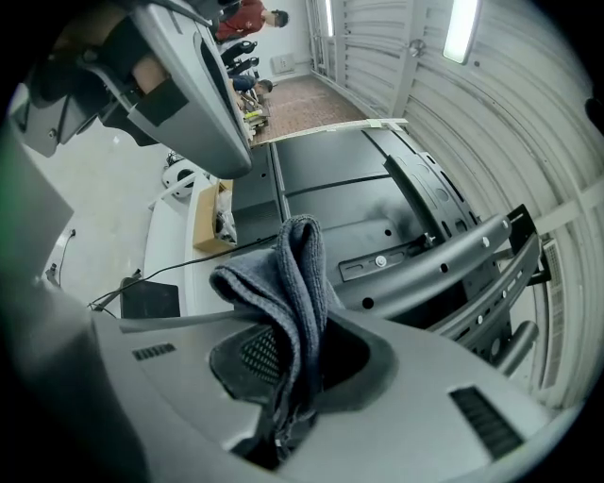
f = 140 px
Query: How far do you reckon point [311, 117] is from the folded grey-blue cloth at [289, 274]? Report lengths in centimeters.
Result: 279.3
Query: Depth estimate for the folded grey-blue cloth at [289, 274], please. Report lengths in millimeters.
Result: 83
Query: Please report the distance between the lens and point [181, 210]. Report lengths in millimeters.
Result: 1158
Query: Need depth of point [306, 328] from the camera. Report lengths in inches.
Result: 2.9
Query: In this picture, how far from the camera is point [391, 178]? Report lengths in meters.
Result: 0.327
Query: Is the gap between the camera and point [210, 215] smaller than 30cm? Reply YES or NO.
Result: NO
